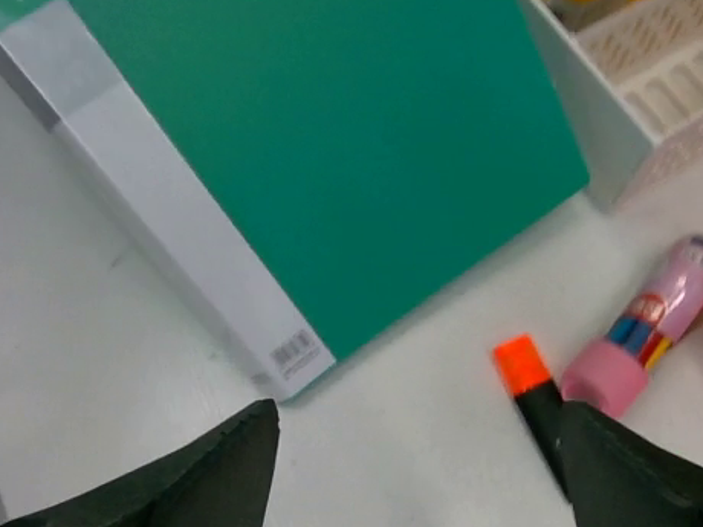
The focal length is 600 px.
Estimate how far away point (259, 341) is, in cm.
34.2
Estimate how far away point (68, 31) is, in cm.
26.4
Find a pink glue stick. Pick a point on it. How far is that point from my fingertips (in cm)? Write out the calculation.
Where the fingertips would meet: at (415, 418), depth ~ 14.9 cm
Pink glue stick: at (679, 297), depth ~ 35.1 cm
Forward = object depth - fingertip depth = 35.1 - 14.9 = 20.2 cm
Right of the fingertips ~ 15.2 cm
Down from the fingertips ~ -3.9 cm
Total distance = sqrt(forward**2 + right**2 + down**2) = sqrt(20.2**2 + 15.2**2 + (-3.9)**2) = 25.6 cm
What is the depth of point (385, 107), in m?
0.327
